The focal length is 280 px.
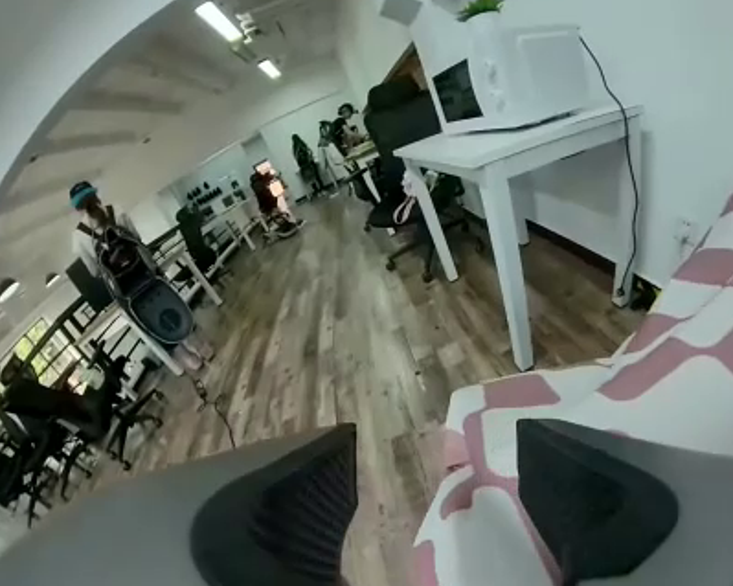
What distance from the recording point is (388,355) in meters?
1.268

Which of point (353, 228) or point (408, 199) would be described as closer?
point (408, 199)

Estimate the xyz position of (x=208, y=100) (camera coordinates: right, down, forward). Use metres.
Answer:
(-2.990, -3.353, 4.280)

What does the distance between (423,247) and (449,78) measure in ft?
4.398

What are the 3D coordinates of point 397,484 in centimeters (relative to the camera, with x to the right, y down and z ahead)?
(7.3, 60.7, 78.3)

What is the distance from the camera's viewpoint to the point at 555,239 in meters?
1.266

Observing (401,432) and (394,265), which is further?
(394,265)

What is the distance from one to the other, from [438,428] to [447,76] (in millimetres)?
1139

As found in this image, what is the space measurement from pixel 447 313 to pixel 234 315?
216.9 centimetres

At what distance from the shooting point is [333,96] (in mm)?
4659

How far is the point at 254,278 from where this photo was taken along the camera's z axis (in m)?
3.325

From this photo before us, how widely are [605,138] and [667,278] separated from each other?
61.2 cm

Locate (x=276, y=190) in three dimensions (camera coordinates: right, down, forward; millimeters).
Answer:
(-1749, -1918, 5168)

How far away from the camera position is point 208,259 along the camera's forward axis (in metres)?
3.748

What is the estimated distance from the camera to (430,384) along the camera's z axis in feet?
3.367

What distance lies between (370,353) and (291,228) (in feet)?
11.825

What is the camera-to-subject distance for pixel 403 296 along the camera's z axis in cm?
159.1

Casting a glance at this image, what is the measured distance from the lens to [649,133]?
0.488m

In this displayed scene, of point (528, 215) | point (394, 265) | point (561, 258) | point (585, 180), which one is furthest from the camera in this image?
point (394, 265)

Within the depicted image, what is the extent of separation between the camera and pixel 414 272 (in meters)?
1.757

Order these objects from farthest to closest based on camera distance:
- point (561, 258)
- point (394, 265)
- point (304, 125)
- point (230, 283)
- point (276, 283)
point (304, 125) → point (230, 283) → point (276, 283) → point (394, 265) → point (561, 258)

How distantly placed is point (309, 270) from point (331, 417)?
1717 mm

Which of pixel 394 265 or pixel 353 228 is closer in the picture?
pixel 394 265
